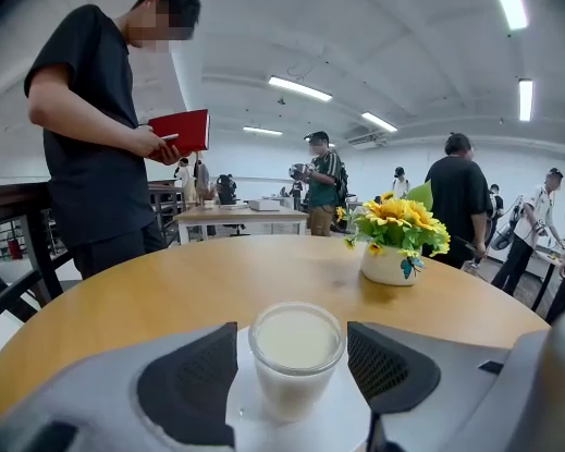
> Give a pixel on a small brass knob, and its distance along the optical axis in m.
I can't tell, because I don't see any small brass knob.
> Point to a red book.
(188, 130)
